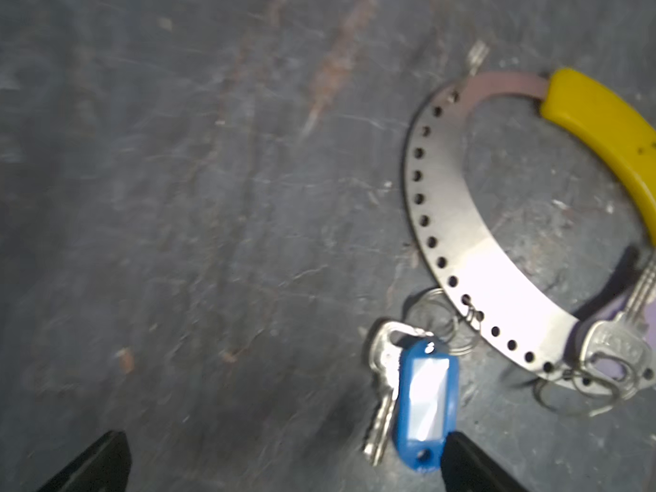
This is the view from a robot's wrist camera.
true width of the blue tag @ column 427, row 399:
2 cm
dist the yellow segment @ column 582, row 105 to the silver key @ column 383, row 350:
11 cm
